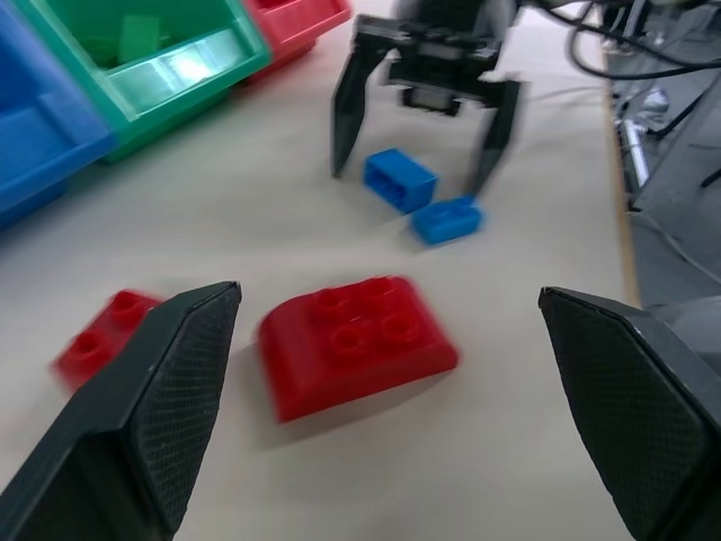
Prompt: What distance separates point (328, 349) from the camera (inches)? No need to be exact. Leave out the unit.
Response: 5

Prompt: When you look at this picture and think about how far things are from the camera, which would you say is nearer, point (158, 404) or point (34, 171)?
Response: point (158, 404)

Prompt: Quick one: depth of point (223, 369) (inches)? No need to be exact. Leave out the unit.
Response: 4

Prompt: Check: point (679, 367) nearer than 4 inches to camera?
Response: Yes.

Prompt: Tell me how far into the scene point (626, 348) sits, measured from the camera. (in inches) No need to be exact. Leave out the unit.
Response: 3

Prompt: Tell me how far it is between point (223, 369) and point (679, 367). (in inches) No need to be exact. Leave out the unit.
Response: 3

